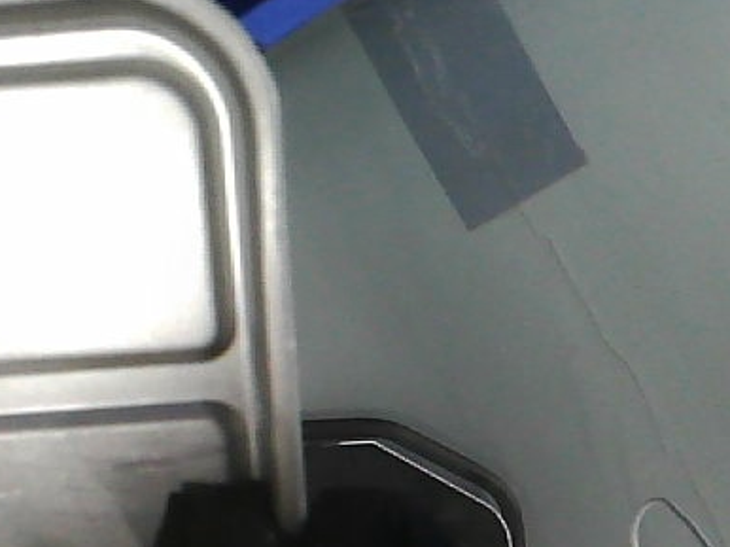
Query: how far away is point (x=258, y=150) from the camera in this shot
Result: 11.4 cm
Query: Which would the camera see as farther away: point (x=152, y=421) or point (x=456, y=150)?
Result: Point (x=456, y=150)
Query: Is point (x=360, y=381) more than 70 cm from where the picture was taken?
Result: Yes
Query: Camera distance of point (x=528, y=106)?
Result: 111.1 cm
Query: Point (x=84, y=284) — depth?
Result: 11.3 cm
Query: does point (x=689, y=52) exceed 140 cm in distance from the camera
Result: No
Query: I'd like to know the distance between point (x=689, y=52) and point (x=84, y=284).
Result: 94.2 cm
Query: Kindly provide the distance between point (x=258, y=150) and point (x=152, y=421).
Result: 3.7 cm
